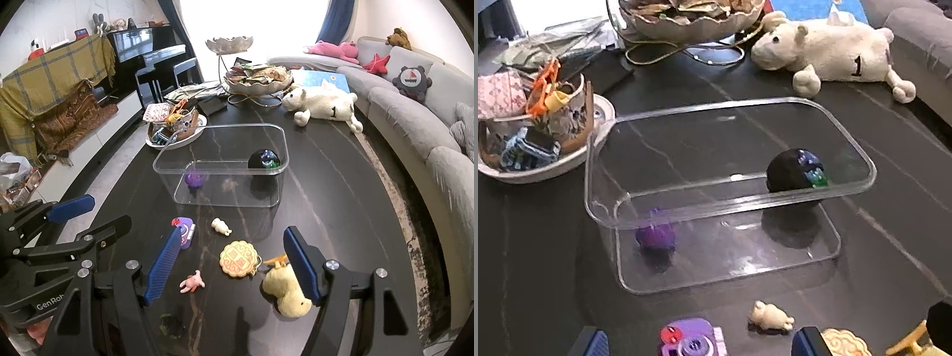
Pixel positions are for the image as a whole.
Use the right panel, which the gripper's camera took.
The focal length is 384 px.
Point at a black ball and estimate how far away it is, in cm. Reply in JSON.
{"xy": [794, 171], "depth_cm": 35.1}
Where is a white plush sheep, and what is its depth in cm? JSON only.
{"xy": [834, 55], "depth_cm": 57.6}
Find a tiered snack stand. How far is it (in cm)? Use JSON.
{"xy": [685, 8], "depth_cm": 57.3}
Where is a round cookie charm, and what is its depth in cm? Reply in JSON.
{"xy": [850, 351], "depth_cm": 26.7}
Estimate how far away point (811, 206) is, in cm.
39.4
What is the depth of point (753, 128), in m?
0.39
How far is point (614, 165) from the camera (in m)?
0.39
